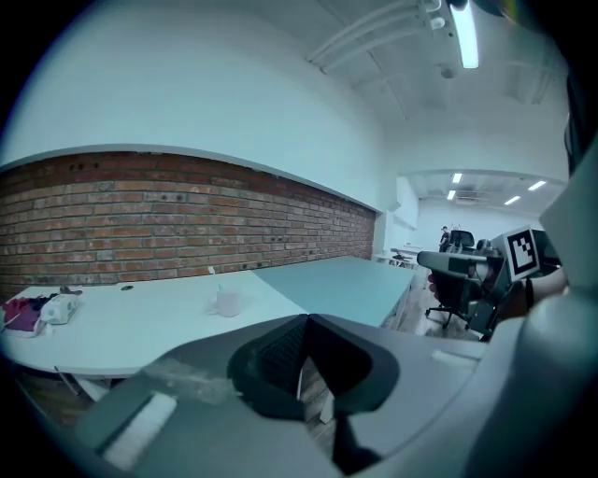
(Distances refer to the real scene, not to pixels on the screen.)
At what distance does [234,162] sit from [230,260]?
0.557 metres

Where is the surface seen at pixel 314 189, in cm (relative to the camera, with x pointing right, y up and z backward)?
(11.2, 45.0, -115.9)

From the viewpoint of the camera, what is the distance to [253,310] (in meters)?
0.451

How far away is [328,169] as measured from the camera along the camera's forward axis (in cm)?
105.4

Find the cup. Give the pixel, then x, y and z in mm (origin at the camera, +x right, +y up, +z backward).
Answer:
[227,301], at (-227, -183, -387)

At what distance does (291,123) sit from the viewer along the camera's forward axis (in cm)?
77.8

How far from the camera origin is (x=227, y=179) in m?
0.718

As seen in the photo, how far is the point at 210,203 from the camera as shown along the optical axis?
2.234 ft

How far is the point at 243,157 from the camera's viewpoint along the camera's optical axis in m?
0.638

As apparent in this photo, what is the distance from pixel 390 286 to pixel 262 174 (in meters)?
1.046

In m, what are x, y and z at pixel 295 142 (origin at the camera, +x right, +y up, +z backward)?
(-0.037, 0.662, -0.825)

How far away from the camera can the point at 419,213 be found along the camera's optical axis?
4.642 m

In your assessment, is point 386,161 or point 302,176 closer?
point 302,176

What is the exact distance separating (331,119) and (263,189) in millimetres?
922

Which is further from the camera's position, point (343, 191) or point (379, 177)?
point (379, 177)

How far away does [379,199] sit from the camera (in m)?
1.805

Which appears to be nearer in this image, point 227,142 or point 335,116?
point 227,142

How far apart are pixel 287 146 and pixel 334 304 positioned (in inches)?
36.37
